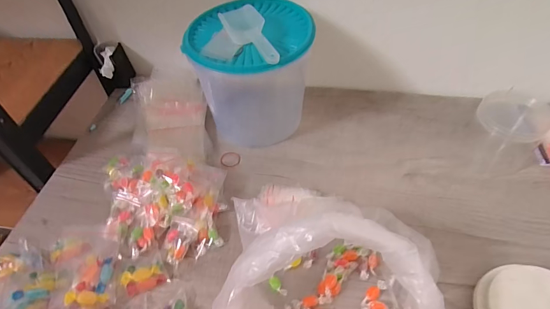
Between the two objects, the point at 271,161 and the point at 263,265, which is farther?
the point at 271,161

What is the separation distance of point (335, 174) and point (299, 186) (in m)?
0.076

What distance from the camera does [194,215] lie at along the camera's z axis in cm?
54.4

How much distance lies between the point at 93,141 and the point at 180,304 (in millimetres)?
404

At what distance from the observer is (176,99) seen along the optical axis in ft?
2.212

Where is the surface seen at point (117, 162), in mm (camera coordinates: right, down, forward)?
(-289, 14, 641)

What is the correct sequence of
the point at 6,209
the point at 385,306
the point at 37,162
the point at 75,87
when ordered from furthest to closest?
the point at 6,209, the point at 75,87, the point at 37,162, the point at 385,306

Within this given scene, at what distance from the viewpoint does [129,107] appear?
759 mm

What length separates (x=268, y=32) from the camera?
0.579 m

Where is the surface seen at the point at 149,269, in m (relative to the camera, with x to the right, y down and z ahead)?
(-0.178, 0.163, 0.496)

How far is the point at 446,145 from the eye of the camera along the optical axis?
634 mm

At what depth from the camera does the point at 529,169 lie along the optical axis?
579 millimetres

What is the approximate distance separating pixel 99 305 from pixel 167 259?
10.3 cm

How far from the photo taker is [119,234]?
1.781 ft

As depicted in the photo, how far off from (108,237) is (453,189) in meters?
0.553

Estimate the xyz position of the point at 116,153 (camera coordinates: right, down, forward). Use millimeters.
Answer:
(-300, -1, 662)

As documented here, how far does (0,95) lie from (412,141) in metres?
0.792

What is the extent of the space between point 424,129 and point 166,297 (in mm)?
517

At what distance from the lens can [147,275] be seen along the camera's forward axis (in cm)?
49.3

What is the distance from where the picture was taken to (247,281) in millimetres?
369

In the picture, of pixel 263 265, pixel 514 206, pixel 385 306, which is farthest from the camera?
pixel 514 206

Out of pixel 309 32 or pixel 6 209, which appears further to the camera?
pixel 6 209

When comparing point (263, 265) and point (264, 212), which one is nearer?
point (263, 265)
